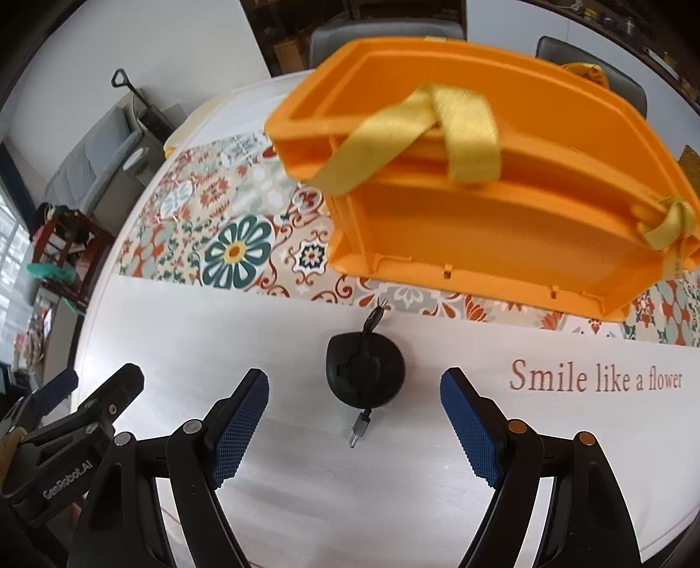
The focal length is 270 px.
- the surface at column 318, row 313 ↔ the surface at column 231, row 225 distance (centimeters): 16.5
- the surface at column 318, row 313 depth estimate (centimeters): 22.4
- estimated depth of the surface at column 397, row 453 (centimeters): 17.2
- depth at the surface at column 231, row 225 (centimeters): 28.7
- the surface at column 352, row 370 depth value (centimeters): 17.8
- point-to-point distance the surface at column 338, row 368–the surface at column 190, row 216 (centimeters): 30.6
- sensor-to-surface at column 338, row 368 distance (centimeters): 18.0
